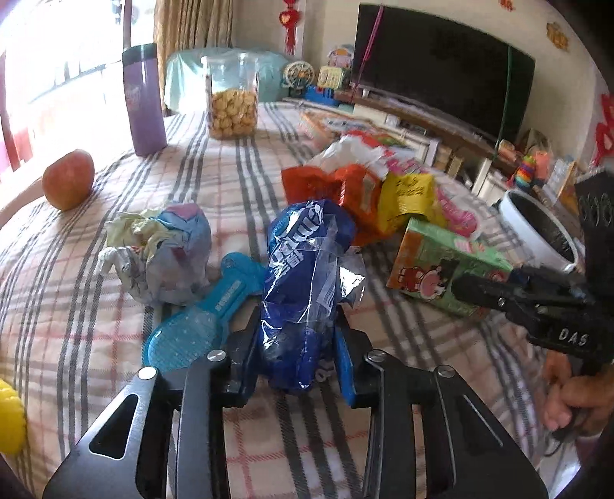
The estimated depth of the teal plastic scoop at pixel <203, 319> from the camera is 11.9 cm.
In camera coordinates, the purple flask at pixel <144, 100> has a depth of 25.4 cm.
Of the crumpled pale wrapper at pixel <161, 253> and the point at <243, 133>, the more remote from the camera is the point at <243, 133>.
The cookie jar at pixel <231, 102> is at a depth of 31.2 cm.
The distance between the lens and the crumpled blue snack wrapper at pixel <303, 284> is 10.4 cm.
The distance from the camera to the point at <374, 212> minus the distance to the point at <318, 410> comes out to 6.2 cm.
Subtracting the depth of the point at <367, 388> from that of the point at <240, 254> gives 9.3 cm.
